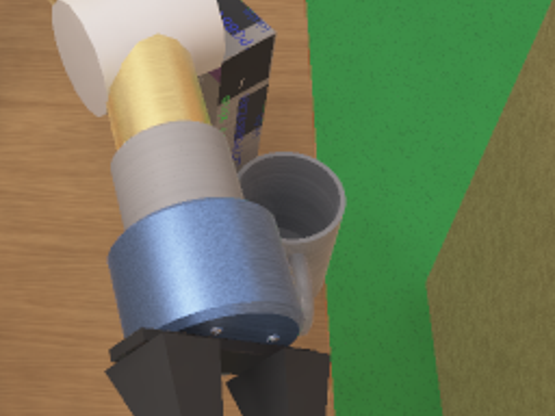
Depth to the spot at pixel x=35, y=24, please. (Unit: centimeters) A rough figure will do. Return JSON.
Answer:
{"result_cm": 78}
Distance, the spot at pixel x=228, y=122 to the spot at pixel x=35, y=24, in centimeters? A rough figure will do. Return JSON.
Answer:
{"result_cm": 26}
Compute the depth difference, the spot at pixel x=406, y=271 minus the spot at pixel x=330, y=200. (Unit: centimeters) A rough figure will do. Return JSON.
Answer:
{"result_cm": 94}
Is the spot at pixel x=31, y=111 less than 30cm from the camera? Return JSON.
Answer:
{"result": false}
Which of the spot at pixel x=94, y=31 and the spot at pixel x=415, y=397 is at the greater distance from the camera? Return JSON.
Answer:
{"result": "spot at pixel x=415, y=397"}
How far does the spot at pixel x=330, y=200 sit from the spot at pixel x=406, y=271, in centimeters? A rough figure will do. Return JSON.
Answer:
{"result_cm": 96}
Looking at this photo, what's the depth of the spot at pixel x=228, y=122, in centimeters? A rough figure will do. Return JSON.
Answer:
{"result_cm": 60}
